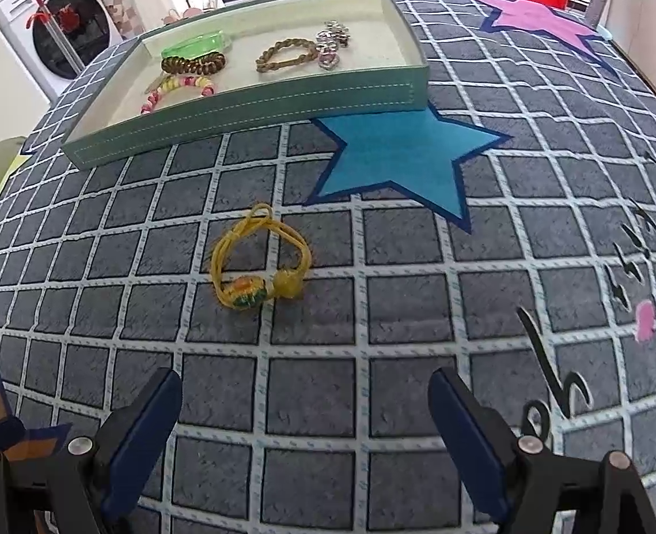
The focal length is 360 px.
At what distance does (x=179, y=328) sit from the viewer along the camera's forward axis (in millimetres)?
162

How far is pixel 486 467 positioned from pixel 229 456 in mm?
106

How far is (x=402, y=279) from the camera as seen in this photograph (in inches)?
6.31

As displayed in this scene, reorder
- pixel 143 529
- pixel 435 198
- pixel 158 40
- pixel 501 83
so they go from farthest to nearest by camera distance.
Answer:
1. pixel 158 40
2. pixel 501 83
3. pixel 435 198
4. pixel 143 529

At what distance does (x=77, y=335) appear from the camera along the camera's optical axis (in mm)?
167

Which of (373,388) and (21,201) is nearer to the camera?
(373,388)

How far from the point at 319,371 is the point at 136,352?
3.74 inches

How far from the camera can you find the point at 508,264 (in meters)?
0.156

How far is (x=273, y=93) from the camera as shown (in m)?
0.203

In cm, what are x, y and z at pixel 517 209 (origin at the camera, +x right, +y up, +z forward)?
(10.3, 3.2, 17.1)

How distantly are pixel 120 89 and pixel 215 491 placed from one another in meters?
0.375

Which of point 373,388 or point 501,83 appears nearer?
point 373,388

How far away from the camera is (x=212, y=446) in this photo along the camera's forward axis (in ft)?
0.436

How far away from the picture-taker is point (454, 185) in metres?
0.183

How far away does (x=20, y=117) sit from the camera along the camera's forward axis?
0.700 meters

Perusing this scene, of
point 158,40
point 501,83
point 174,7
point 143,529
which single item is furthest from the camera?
point 174,7

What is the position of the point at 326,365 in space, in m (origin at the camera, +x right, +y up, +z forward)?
(0.000, -0.041, 0.146)

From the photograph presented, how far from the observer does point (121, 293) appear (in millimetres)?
178

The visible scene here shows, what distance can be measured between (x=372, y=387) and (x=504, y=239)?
9.8cm

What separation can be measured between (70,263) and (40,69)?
1.473 m

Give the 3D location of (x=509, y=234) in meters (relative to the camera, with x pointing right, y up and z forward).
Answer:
(0.093, 0.017, 0.164)

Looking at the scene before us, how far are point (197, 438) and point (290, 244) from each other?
0.341ft

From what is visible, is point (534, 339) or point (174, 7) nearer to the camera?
point (534, 339)
